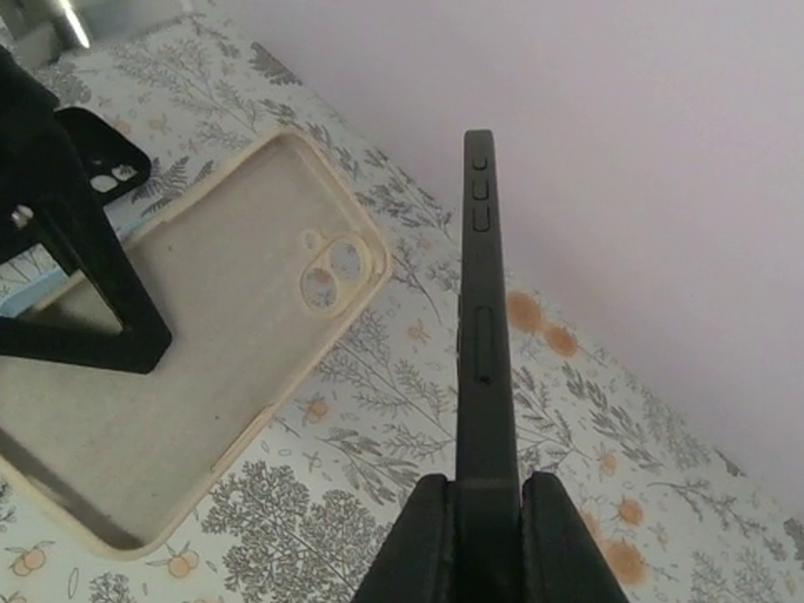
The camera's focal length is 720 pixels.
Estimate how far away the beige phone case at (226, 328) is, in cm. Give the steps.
Real span: about 15.4 cm
Endpoints: (17, 486), (370, 221)
Span in the image = sqrt((370 - 17)^2 + (486 - 221)^2) = 441 px
Distance from the camera = focal length * real span / span in the image = 720 * 15.4 / 441 = 25.1 cm
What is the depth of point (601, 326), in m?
0.596
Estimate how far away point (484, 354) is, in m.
0.108
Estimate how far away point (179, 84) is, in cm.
57.0
